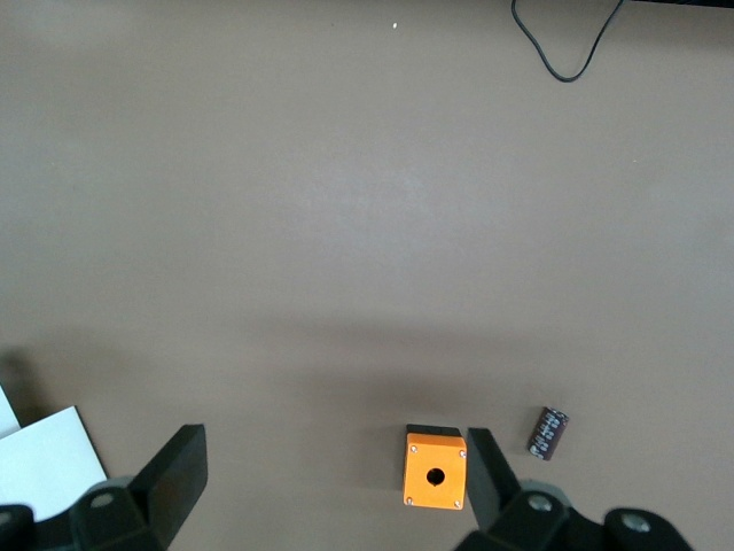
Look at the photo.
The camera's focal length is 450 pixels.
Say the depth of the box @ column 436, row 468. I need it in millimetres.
~543 millimetres

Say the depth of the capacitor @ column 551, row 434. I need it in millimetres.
~560 millimetres

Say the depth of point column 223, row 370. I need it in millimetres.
~600 millimetres

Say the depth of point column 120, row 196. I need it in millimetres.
~591 millimetres

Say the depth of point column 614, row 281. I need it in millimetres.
~573 millimetres

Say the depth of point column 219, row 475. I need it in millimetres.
~609 millimetres

